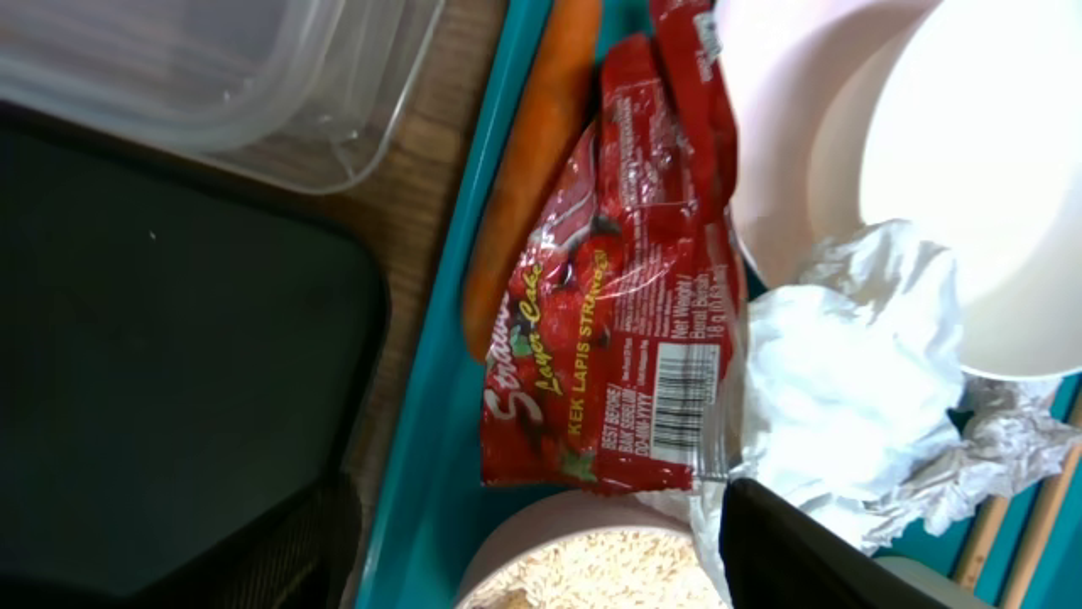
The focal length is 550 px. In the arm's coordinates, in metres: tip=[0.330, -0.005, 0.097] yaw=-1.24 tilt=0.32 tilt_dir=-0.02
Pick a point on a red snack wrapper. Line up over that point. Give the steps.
Red snack wrapper: at (614, 374)
Going straight down, the gripper lands at: (517, 406)
Offset right in the picture ≈ 0.027 m
Offset up in the picture ≈ 0.005 m
Picture right, in the arm's axes = (cos(yaw), sin(yaw)) = (cos(-1.24), sin(-1.24)) = (0.325, -0.946)
Picture up, in the arm's axes = (-sin(yaw), cos(yaw)) = (0.946, 0.325)
Move = offset right × picture right + offset up × picture up = 0.027 × (0.325, -0.946) + 0.005 × (0.946, 0.325) = (0.014, -0.024) m
Goal = tip + move = (0.330, -0.005) + (0.014, -0.024) = (0.344, -0.029) m
Length of the move = √(0.014² + (-0.024)²) = 0.028 m
Lined up already (within 0.02 m)? 0.028 ≥ 0.02, so no
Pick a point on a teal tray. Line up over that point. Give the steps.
Teal tray: at (437, 513)
Going straight down, the gripper lands at: (517, 406)
Offset right in the picture ≈ -0.026 m
Offset up in the picture ≈ -0.058 m
Picture right, in the arm's axes = (cos(yaw), sin(yaw)) = (cos(-1.24), sin(-1.24)) = (0.325, -0.946)
Picture up, in the arm's axes = (-sin(yaw), cos(yaw)) = (0.946, 0.325)
Move = offset right × picture right + offset up × picture up = -0.026 × (0.325, -0.946) + (-0.058) × (0.946, 0.325) = (-0.063, 0.006) m
Goal = tip + move = (0.330, -0.005) + (-0.063, 0.006) = (0.267, 0.001) m
Length of the move = √((-0.063)² + 0.006²) = 0.063 m
Lined up already (within 0.02 m)? 0.063 ≥ 0.02, so no
